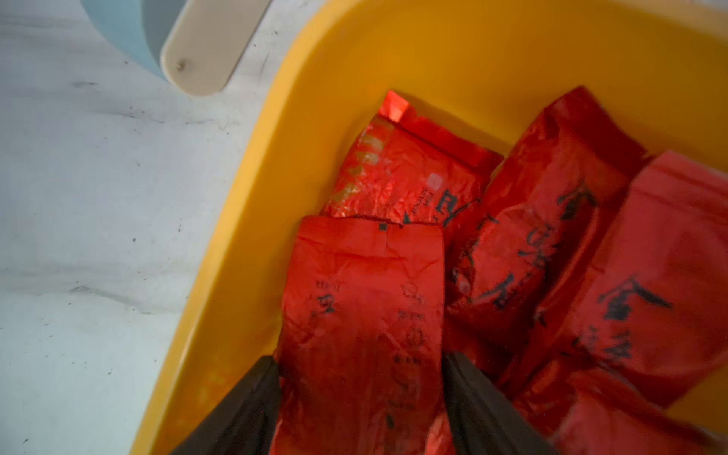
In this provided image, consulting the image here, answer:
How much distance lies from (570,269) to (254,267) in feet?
0.321

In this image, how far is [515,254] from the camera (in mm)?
83

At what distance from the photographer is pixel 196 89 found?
0.396 feet

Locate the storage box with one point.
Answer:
(315, 78)

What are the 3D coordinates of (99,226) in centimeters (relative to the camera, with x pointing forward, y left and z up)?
(14.2, 14.5, -0.2)

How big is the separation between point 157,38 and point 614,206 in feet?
0.545

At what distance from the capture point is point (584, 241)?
0.077 m

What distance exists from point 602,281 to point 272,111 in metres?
0.103

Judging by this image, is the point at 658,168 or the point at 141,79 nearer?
the point at 658,168

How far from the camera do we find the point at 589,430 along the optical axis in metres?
0.071

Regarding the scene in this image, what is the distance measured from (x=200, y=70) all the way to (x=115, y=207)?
3.46 inches

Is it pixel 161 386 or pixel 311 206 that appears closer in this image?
pixel 161 386

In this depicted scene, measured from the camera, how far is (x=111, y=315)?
0.141 metres

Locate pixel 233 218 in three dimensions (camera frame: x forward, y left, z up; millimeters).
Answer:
(66, 33, 1)

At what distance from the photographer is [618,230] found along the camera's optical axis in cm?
7.3

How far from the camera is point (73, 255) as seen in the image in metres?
0.143

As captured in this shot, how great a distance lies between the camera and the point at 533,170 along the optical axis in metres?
0.083
